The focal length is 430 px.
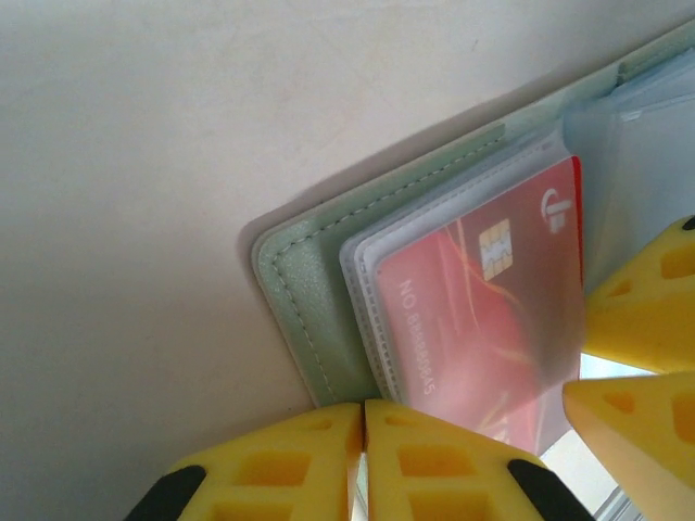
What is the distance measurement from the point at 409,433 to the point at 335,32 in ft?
0.223

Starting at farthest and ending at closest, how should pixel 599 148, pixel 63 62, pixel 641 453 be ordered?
pixel 599 148 > pixel 641 453 > pixel 63 62

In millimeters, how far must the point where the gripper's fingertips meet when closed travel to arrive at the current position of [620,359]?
75

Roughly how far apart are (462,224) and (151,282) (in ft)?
0.179

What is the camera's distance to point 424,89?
8.1 cm

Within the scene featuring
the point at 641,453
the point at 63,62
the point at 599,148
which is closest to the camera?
the point at 63,62

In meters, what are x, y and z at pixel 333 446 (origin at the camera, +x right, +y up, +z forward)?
(-0.002, -0.030, 0.069)

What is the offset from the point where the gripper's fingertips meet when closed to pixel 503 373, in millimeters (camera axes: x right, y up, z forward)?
(35, 8, 6)

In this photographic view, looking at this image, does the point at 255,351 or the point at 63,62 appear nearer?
the point at 63,62

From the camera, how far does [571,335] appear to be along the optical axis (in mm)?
111

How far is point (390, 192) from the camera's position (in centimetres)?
8.1

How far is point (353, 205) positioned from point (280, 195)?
0.014m

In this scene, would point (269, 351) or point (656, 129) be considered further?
point (656, 129)

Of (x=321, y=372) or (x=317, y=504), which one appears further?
(x=321, y=372)

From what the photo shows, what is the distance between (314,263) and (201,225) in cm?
2.0

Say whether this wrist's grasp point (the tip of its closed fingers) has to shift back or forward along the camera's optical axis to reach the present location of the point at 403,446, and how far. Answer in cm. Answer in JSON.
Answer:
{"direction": "back", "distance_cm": 2.4}

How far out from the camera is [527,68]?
0.095m

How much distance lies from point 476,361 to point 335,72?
0.065 m

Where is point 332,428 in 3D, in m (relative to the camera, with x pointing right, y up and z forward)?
(-0.003, -0.030, 0.075)

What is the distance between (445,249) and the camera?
80 mm

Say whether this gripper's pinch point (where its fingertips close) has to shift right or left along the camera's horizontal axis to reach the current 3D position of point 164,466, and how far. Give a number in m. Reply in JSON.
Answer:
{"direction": "left", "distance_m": 0.033}

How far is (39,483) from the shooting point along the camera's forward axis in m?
0.063

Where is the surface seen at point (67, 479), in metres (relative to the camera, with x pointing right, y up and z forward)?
(-0.043, -0.034, 0.065)

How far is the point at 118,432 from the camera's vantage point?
0.220ft

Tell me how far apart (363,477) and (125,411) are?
1.92 inches

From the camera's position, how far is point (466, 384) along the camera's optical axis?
9.3 cm

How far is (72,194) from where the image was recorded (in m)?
0.055
